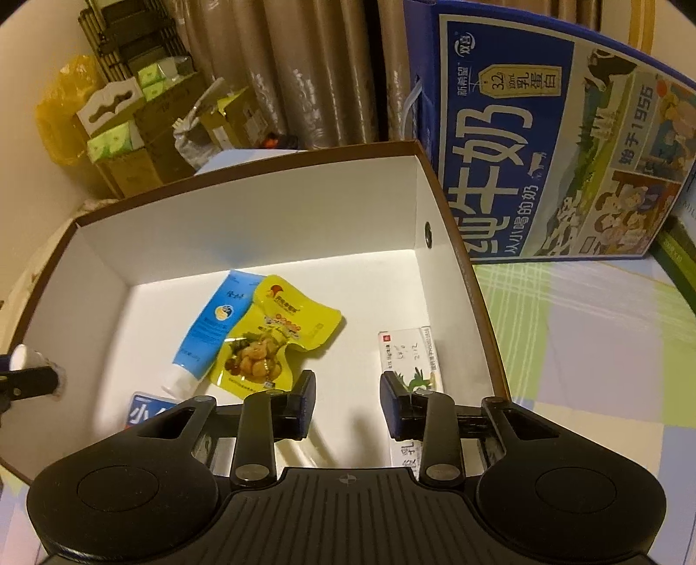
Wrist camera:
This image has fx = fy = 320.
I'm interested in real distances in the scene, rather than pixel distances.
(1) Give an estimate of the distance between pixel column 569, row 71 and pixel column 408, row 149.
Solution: 135 mm
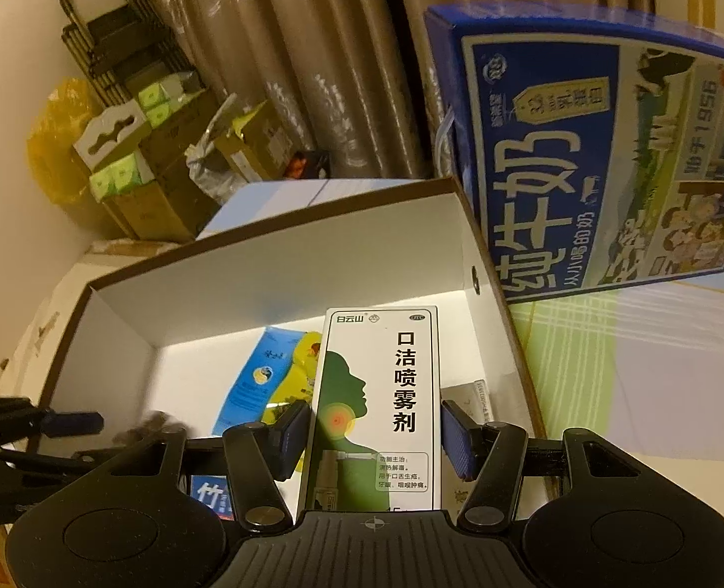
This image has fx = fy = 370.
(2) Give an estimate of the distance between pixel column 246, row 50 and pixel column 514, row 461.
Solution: 1687 mm
